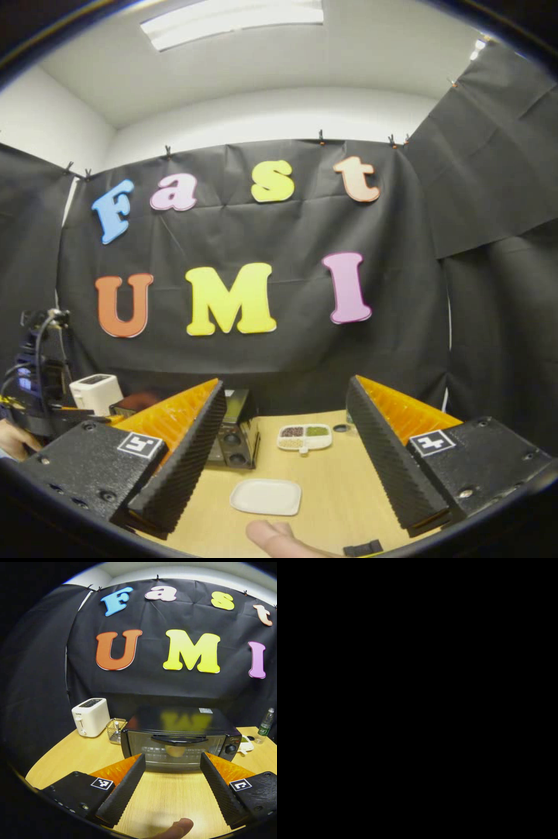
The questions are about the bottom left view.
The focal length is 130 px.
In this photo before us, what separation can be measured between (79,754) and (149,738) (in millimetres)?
344

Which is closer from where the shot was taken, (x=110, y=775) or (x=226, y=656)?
(x=110, y=775)

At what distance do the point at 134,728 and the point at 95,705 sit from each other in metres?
0.33

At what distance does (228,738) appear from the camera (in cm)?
22.5

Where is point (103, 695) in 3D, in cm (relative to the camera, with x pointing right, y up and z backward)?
(-22.3, 3.1, -74.8)

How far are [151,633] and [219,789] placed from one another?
2.487ft

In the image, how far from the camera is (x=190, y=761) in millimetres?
290

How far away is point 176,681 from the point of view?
626mm

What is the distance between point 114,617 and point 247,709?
1.12 m

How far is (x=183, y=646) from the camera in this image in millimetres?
580

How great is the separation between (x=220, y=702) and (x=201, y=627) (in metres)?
0.52

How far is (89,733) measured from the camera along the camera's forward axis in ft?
1.71

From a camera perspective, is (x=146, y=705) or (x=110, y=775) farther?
(x=146, y=705)

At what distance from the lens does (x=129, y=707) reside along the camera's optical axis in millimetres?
722

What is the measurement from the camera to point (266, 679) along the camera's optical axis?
1.478ft

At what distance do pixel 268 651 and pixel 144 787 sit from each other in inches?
41.53

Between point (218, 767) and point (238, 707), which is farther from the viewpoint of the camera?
point (238, 707)

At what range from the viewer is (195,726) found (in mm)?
287

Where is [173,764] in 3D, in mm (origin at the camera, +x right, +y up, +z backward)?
(88, -216, -308)

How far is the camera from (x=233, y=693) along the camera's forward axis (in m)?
0.55

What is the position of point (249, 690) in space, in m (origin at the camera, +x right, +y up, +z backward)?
(0.653, 0.075, -0.508)
